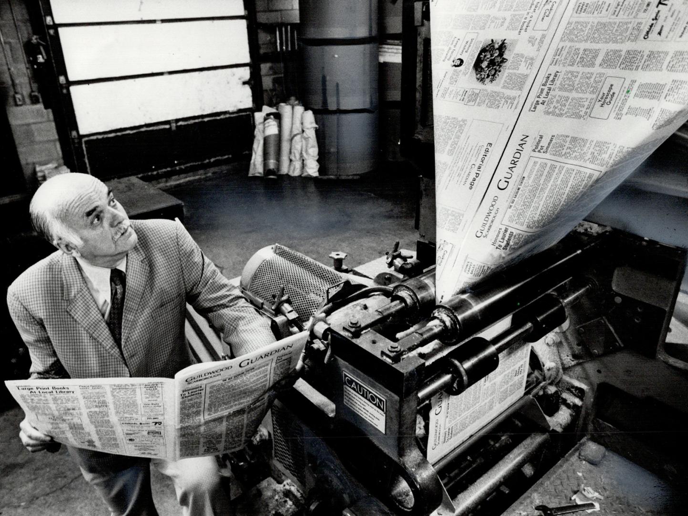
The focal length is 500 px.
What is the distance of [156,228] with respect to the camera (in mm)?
1478

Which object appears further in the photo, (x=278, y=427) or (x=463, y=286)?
(x=278, y=427)

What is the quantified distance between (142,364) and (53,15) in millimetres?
4342

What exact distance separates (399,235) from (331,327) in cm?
327

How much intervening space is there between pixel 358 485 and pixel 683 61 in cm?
100

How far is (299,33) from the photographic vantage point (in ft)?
17.2

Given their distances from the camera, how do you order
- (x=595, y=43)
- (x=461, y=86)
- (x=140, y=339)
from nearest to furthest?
(x=595, y=43), (x=461, y=86), (x=140, y=339)

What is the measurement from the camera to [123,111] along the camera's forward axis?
5093 mm

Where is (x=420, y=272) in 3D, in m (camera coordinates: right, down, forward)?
(0.22, 0.04, 1.46)

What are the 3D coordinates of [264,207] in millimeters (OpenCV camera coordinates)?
(-788, -501, 4942)

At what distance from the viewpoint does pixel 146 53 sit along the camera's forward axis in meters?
5.09

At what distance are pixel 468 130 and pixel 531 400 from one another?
0.84 m

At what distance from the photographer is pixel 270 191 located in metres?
5.35

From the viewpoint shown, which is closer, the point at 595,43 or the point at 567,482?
the point at 595,43

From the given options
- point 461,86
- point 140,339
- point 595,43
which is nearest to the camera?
point 595,43

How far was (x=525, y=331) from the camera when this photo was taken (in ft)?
4.07

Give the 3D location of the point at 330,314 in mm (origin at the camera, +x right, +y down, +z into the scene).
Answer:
(-32, 133, 1184)

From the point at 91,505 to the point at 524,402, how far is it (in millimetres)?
1638

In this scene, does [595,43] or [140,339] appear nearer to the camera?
[595,43]

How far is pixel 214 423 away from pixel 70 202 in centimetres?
65

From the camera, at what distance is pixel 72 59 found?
465 centimetres

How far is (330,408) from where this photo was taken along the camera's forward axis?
128cm

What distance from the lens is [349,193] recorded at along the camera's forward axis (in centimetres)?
525
